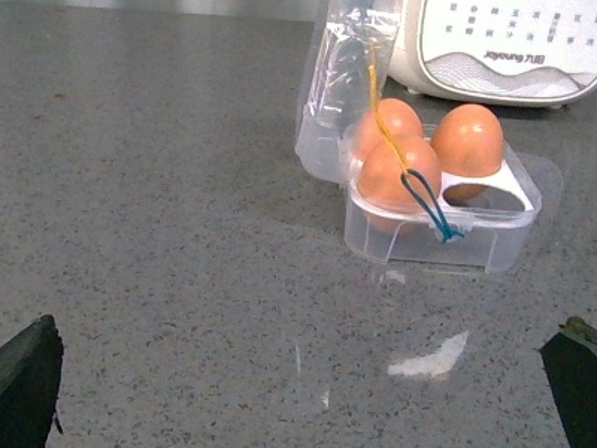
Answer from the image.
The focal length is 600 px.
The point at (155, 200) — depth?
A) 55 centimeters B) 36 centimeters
B
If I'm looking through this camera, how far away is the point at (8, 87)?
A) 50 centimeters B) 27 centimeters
A
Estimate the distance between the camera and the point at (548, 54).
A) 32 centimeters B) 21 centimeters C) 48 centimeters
C
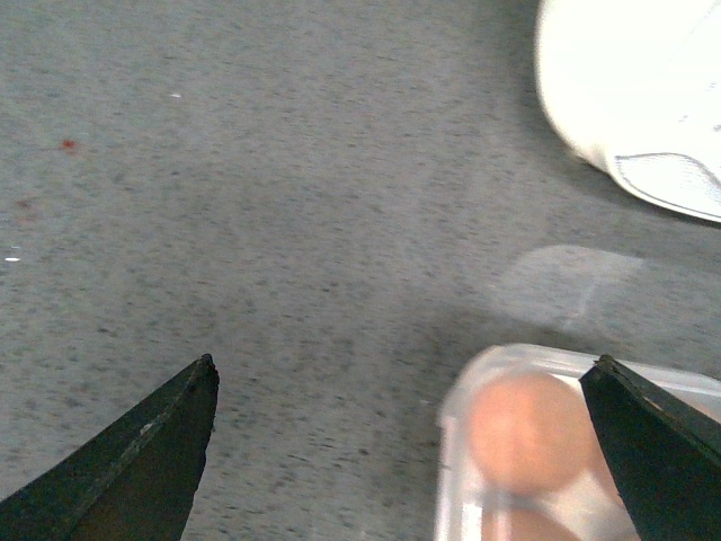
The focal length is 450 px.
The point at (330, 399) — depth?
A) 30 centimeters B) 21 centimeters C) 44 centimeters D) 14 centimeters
B
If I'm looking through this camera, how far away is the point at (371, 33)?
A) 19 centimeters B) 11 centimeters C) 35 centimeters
C
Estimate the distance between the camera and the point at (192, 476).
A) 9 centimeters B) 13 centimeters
A
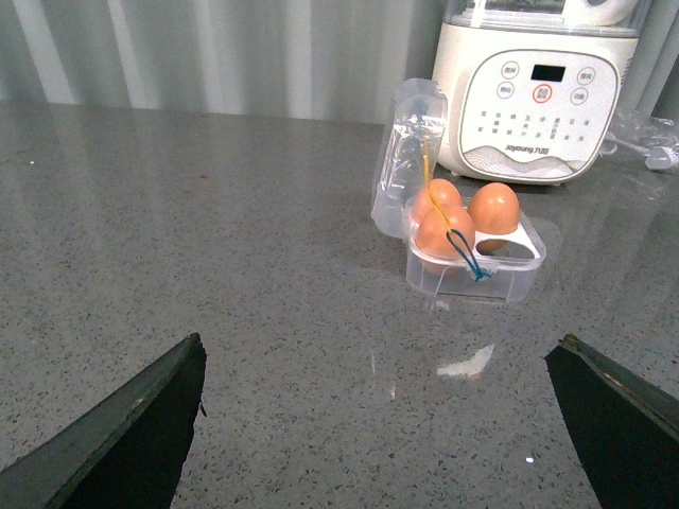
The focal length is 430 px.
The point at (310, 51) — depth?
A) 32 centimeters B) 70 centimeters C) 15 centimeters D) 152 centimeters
B
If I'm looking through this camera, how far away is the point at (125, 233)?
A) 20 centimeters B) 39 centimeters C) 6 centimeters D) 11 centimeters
B
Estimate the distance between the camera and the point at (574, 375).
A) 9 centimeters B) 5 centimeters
A
